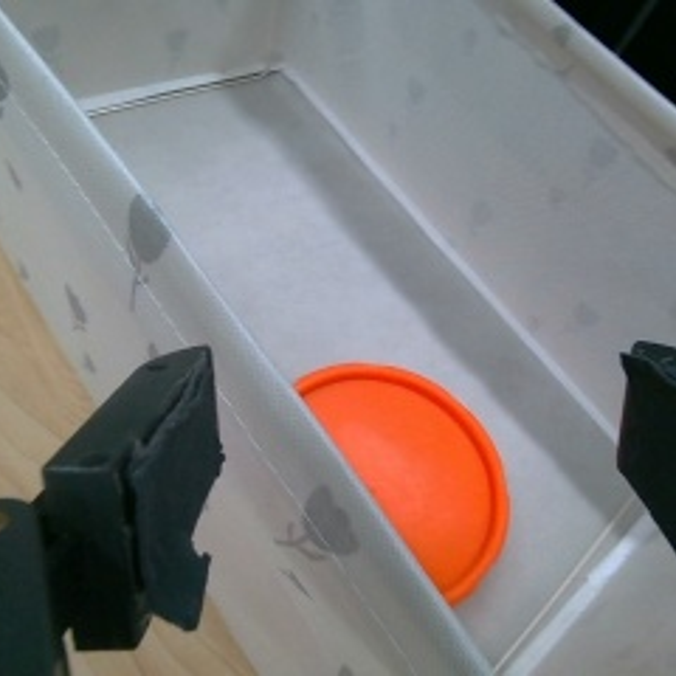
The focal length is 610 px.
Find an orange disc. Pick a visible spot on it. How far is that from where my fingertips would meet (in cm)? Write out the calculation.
Where the fingertips would meet: pixel (418, 384), depth ≈ 11.2 cm
Orange disc: pixel (415, 471), depth ≈ 35.7 cm
Forward = object depth - fingertip depth = 35.7 - 11.2 = 24.5 cm
Right of the fingertips ≈ 1.8 cm
Down from the fingertips ≈ 6.9 cm
Total distance = √(forward² + right² + down²) = √(24.5² + 1.8² + 6.9²) = 25.5 cm
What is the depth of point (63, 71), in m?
0.410
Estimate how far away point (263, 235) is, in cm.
42.6
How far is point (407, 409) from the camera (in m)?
0.376
